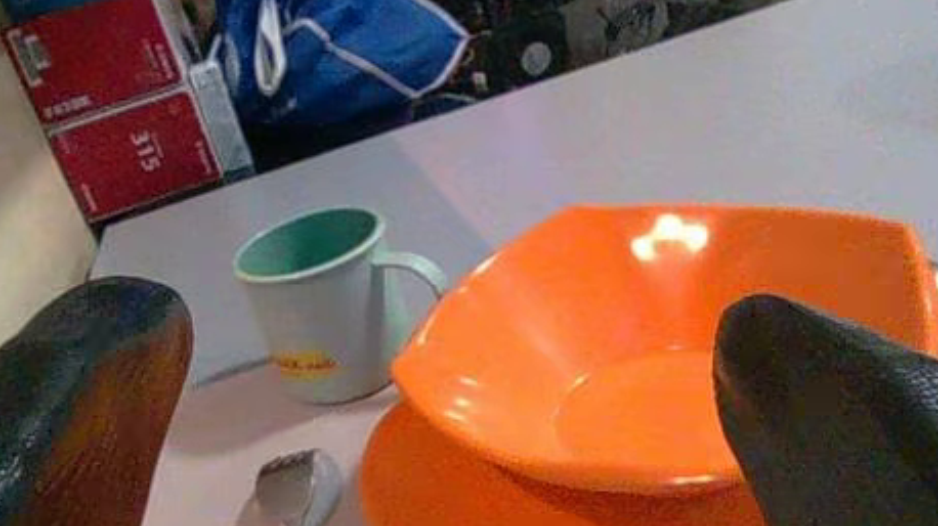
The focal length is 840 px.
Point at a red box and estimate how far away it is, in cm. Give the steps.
Pixel: (125, 158)
Opposite edges: (67, 177), (205, 131)
Size in the image = √((205 − 67)² + (177 − 131)²) = 145 px
Real size ≈ 14.5 cm
Depth = focal length × real size / size in the image = 840 × 14.5 / 145 = 84.0 cm
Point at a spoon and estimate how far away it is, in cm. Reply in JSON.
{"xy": [300, 486], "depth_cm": 35.6}
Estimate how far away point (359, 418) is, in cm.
40.1
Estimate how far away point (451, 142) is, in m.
0.765
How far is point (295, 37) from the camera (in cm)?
88.5
